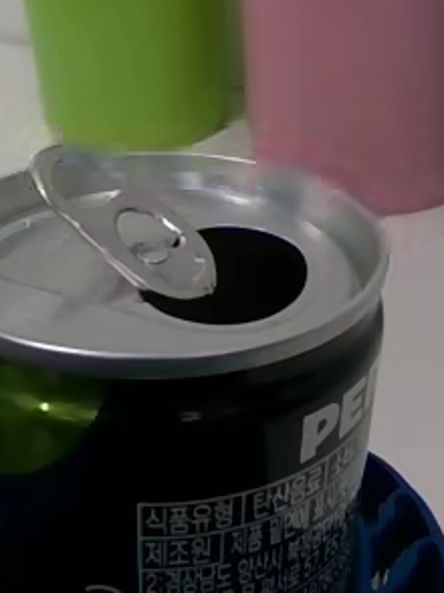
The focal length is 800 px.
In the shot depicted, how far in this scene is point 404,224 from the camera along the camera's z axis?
49.8cm

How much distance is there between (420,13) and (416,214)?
0.429 ft

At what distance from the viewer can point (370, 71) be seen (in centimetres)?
44.2

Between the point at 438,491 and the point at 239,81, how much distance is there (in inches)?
16.15

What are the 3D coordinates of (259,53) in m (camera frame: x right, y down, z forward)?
(0.023, -0.147, 0.468)

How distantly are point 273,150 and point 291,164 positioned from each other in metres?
0.016

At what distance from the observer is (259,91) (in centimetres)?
48.5

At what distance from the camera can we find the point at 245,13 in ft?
1.532

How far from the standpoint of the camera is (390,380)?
38.3 cm

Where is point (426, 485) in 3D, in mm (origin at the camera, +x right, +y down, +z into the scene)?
(80, 73, 330)

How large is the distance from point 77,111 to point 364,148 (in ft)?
0.726

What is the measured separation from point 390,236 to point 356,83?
0.317 feet

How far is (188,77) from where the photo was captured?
57.1cm

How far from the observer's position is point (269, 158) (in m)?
0.505

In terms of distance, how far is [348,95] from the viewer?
0.452 metres

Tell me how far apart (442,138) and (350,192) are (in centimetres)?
6.3

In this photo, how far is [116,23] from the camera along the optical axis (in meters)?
0.528

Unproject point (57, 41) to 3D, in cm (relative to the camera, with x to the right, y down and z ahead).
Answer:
(-11.7, -18.2, 54.3)
